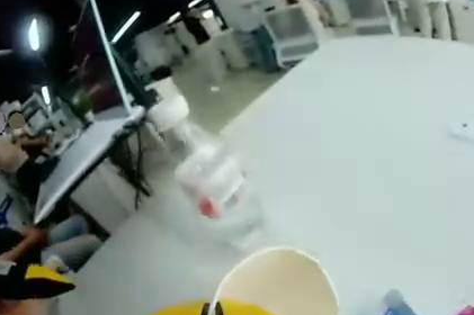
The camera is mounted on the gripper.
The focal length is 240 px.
1. Could you tell me the width of the bottle at pixel column 208, row 171? No need to be exact.
5 cm
2. Length of the straight line joining the paper cup at pixel column 283, row 280 and the bottle at pixel column 208, row 171? No need to be exact.
11 cm
3. camera to the paper cup at pixel column 283, row 280 distance pls
No need to be exact.
12 cm
